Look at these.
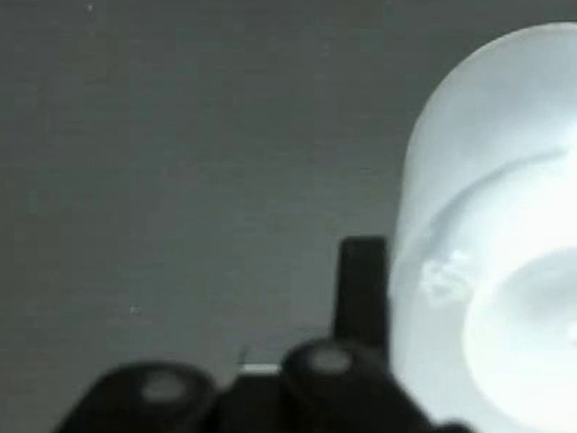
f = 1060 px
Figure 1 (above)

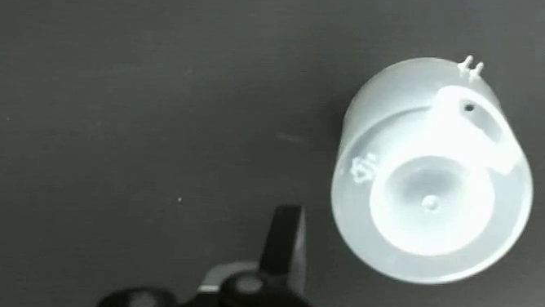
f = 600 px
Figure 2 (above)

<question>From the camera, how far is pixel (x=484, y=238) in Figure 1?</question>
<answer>6.2 inches.</answer>
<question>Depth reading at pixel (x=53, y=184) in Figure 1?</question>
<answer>18.5 inches.</answer>
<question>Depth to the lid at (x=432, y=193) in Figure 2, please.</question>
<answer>6.2 inches.</answer>
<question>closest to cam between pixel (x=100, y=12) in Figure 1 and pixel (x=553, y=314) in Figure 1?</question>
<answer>Pixel (x=553, y=314) in Figure 1.</answer>
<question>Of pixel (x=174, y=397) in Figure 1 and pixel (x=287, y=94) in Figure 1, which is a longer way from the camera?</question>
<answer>Pixel (x=287, y=94) in Figure 1.</answer>
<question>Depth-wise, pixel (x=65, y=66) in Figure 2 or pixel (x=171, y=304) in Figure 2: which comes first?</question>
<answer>Pixel (x=171, y=304) in Figure 2.</answer>
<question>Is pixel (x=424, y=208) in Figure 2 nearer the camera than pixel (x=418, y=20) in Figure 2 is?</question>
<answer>Yes.</answer>
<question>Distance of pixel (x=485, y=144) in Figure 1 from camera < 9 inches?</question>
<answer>Yes.</answer>
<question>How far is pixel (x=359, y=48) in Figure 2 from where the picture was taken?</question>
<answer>8.3 inches.</answer>
